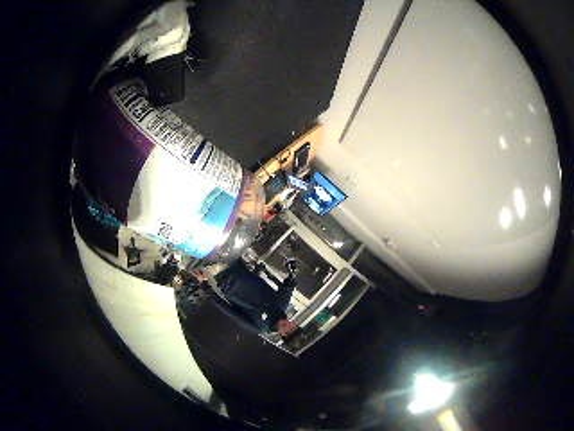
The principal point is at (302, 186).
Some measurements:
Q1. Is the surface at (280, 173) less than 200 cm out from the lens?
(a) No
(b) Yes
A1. b

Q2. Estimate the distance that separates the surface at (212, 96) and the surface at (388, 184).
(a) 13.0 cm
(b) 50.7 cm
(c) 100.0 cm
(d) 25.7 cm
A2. c

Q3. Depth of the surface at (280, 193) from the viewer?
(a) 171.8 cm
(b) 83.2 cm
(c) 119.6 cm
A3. c

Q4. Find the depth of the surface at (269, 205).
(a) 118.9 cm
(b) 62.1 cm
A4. a

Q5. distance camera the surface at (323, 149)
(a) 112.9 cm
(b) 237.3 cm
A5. a

